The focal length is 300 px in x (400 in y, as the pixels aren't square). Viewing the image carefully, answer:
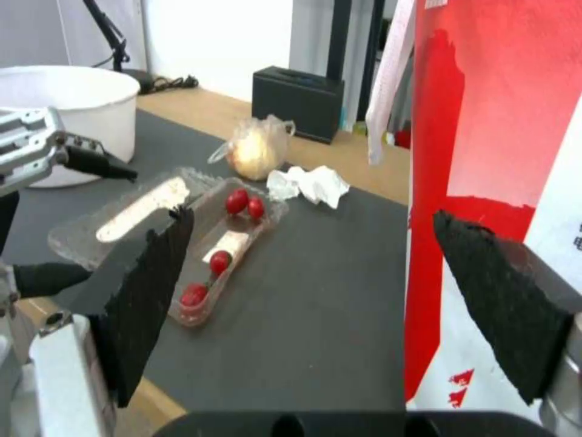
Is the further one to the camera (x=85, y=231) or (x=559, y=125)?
(x=85, y=231)

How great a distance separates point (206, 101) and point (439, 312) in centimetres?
81.0

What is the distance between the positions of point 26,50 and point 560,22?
1396mm

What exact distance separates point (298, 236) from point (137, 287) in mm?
322

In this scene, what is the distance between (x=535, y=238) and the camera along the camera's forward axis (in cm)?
13.4

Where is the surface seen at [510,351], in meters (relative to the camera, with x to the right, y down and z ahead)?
(0.063, 0.029, 0.085)

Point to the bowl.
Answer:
[79, 103]

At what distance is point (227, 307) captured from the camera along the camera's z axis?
0.296 metres

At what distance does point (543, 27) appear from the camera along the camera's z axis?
126 millimetres

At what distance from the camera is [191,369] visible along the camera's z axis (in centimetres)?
24.5

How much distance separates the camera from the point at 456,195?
167mm

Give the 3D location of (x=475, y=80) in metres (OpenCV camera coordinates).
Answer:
(0.097, -0.055, 0.156)

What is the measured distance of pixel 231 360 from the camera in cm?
25.6

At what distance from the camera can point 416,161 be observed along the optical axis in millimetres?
219

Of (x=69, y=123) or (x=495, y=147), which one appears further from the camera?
(x=69, y=123)

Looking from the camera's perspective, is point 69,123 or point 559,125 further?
point 69,123

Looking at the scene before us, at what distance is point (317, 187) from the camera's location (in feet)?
1.512

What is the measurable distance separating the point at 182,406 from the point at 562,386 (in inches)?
8.88
